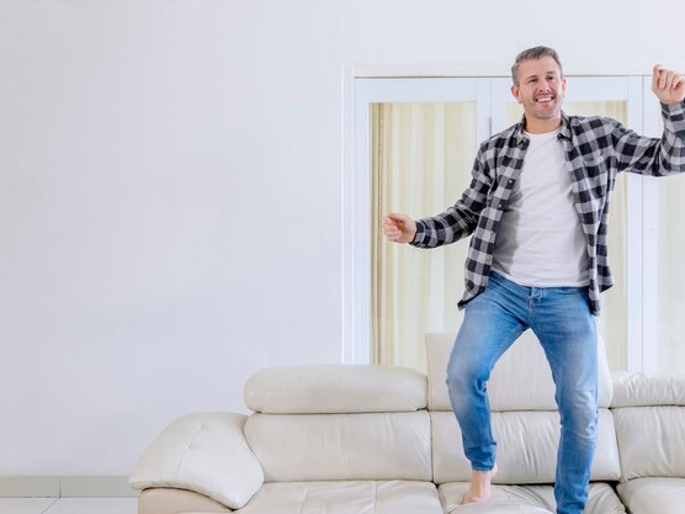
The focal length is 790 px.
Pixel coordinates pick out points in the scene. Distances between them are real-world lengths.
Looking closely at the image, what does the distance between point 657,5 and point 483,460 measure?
2193 millimetres

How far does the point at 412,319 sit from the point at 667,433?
4.24ft

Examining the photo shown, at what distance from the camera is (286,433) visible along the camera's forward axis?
2.74 meters

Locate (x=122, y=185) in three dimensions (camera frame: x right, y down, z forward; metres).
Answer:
(-0.98, -0.32, 3.57)

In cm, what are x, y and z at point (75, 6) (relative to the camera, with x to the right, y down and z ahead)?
(-119, -112, 357)

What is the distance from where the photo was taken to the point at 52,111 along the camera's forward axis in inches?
141

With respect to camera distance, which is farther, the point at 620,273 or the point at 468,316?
the point at 620,273

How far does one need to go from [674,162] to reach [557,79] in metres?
0.42

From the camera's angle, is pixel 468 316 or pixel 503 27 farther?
pixel 503 27

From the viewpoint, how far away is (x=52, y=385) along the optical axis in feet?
11.8

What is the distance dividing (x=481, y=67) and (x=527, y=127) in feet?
3.51

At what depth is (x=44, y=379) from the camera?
361 cm

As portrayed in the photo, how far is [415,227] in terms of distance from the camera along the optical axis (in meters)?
2.58

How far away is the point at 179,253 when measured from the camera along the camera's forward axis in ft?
11.7

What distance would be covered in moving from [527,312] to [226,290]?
1582 millimetres

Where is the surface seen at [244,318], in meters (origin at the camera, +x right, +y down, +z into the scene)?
(-0.44, 0.28, 3.56)

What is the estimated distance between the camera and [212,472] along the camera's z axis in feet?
7.81

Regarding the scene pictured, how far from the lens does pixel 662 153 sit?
90.9 inches

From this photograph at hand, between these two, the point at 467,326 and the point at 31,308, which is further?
the point at 31,308

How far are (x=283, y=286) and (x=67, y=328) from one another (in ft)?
3.28

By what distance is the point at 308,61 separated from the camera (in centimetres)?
352
